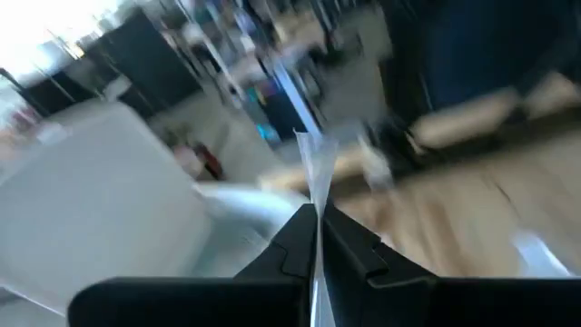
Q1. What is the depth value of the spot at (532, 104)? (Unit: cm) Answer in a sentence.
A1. From the viewpoint of this photo, the spot at (532, 104) is 59.1 cm away.

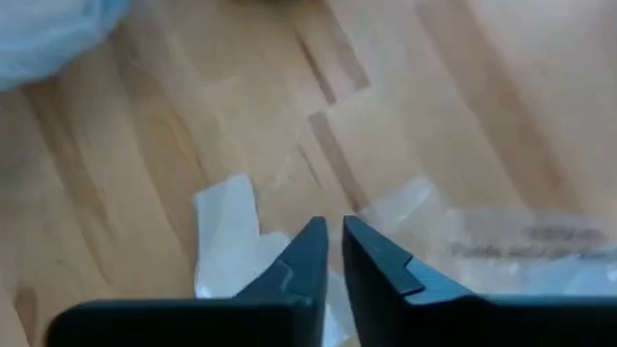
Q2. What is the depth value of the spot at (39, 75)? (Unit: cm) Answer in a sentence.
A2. From the viewpoint of this photo, the spot at (39, 75) is 14.6 cm away.

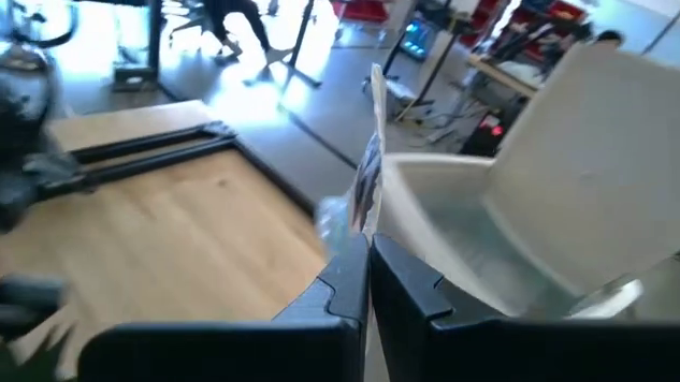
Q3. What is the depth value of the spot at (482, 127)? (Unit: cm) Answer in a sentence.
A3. From the viewpoint of this photo, the spot at (482, 127) is 308.9 cm away.

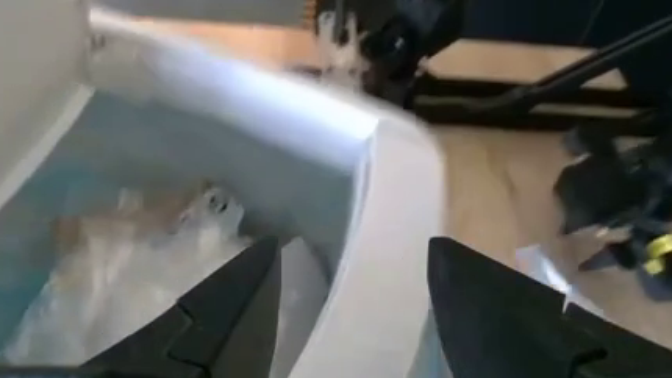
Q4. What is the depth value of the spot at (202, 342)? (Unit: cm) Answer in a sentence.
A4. From the viewpoint of this photo, the spot at (202, 342) is 6.1 cm away.

